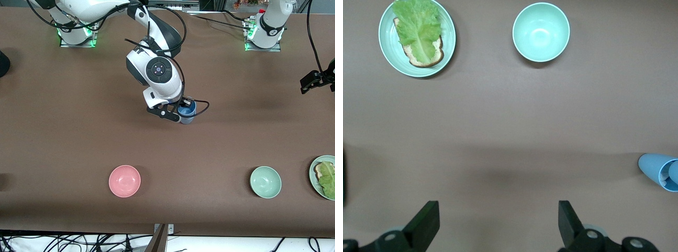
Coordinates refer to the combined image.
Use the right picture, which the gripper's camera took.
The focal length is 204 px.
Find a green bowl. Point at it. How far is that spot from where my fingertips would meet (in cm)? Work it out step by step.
Where the fingertips would meet: at (499, 205), depth ≈ 16.4 cm
Green bowl: at (541, 32), depth ≈ 51.9 cm
Ahead = object depth − fingertip depth = 51.9 − 16.4 = 35.5 cm
Right of the fingertips ≈ 8.6 cm
Down from the fingertips ≈ -30.8 cm
Straight-line distance = √(ahead² + right² + down²) = √(35.5² + 8.6² + (-30.8)²) = 47.8 cm
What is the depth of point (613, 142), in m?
0.559
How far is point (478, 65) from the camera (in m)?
0.544
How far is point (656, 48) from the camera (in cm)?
52.2
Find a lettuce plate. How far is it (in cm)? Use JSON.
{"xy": [448, 50], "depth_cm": 53.4}
